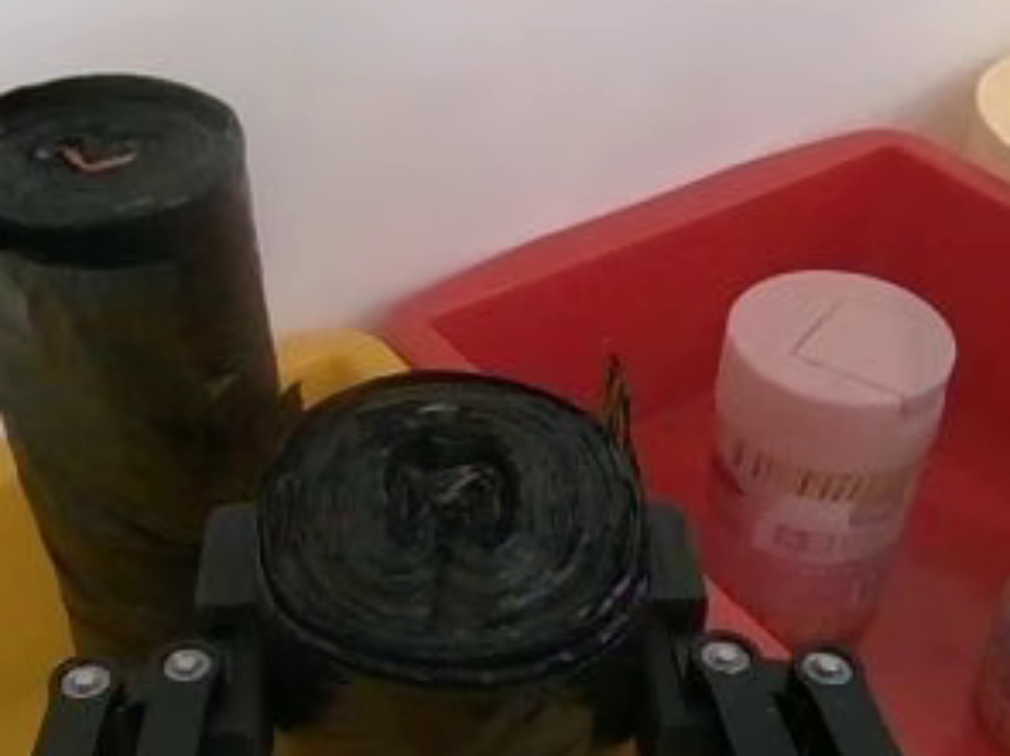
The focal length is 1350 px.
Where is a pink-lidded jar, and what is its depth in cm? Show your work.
Pixel: (833, 378)
Edges: (716, 435), (916, 481)
Size in pixels = √((916 - 716)² + (481 - 435)²) = 205 px
Actual size ≈ 4.6 cm
Distance from the camera = focal length · actual size / size in pixels = 1350 · 4.6 / 205 = 30.3 cm
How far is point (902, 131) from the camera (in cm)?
40.5
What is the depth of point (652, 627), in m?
0.159
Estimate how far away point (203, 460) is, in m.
0.214
